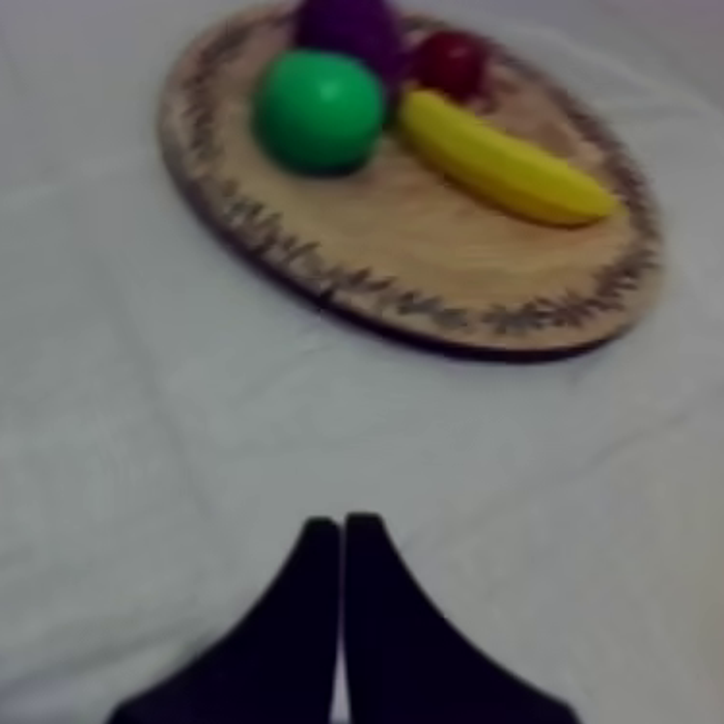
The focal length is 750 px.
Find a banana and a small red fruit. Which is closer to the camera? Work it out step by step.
Banana: at (504, 165), depth ≈ 38.9 cm
Small red fruit: at (452, 62), depth ≈ 43.0 cm
Comparison: 38.9 < 43.0
Closer: banana
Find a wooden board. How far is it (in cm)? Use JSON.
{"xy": [475, 271], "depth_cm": 37.2}
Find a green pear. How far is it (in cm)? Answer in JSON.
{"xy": [317, 111], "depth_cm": 35.0}
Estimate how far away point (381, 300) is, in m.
0.331
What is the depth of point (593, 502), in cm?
32.6
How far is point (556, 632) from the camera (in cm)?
28.6
